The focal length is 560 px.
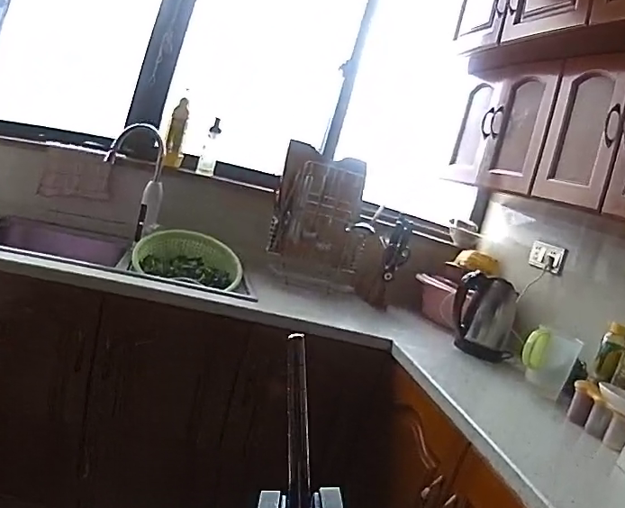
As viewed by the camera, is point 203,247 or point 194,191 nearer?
point 203,247

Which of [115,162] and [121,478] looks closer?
[121,478]

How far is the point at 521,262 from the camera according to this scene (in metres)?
1.86

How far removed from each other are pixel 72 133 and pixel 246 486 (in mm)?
1322

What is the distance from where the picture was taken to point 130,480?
131.3cm

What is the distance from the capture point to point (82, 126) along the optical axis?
1856 millimetres

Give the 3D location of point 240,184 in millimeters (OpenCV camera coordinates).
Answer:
(-232, -230, 1791)

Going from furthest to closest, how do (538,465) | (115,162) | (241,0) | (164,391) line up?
(241,0), (115,162), (164,391), (538,465)

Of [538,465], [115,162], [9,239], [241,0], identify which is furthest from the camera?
[241,0]

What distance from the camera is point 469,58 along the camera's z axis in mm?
1765

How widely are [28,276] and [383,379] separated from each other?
895mm

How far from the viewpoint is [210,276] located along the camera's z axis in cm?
151.3

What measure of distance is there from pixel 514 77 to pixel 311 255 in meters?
0.86

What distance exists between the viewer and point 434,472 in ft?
3.38

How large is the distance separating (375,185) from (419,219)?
0.700 feet

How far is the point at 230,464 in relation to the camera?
1.35m

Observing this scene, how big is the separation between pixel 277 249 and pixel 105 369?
64.7cm

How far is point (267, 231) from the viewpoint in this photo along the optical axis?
5.965ft

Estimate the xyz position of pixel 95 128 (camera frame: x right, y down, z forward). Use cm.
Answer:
(-76.3, -47.7, 186.8)

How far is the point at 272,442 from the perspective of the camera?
136.0 cm

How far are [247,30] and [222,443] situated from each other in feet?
4.69

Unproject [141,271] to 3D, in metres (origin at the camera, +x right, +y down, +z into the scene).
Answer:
(-0.452, 0.038, 1.434)

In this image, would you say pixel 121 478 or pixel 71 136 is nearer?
pixel 121 478
